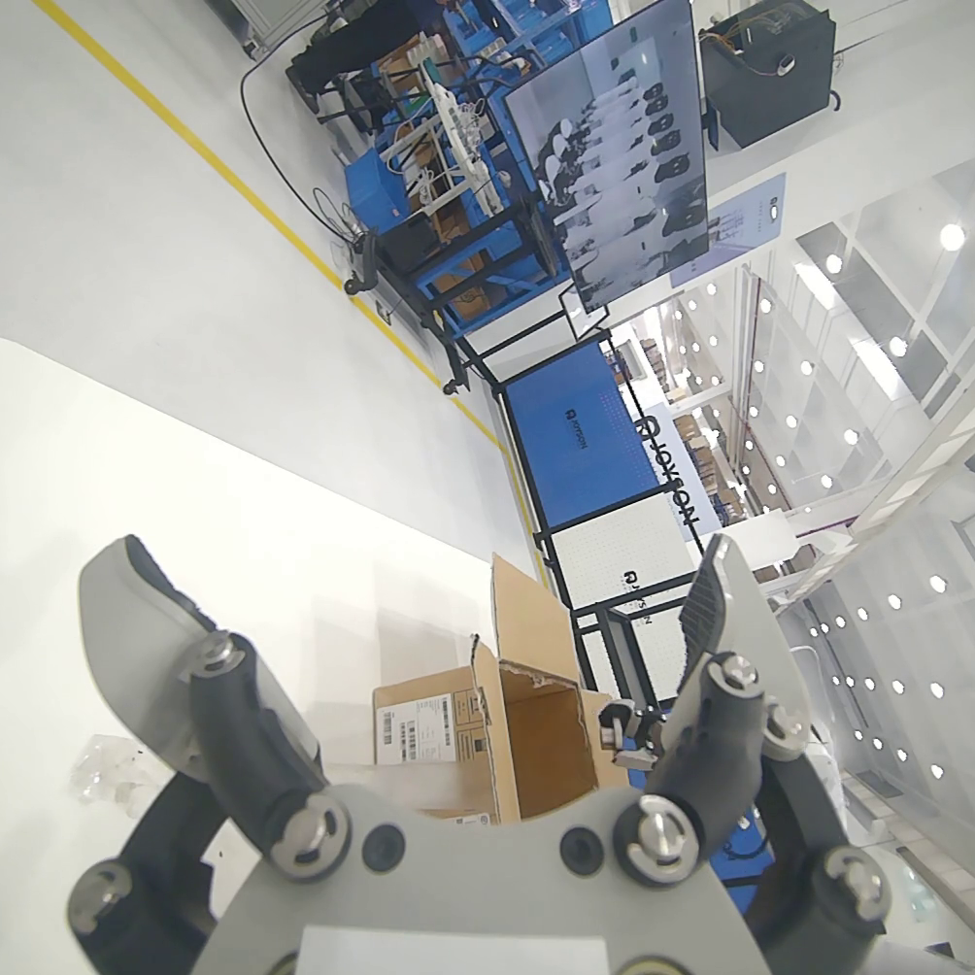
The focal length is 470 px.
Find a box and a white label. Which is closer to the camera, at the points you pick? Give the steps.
Box: at (540, 738), depth ≈ 70.7 cm
White label: at (411, 731), depth ≈ 47.7 cm
Compare the depths: 47.7 < 70.7
Closer to the camera: white label
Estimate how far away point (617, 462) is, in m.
3.67
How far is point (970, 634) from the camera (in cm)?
463.6
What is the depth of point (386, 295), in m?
2.81
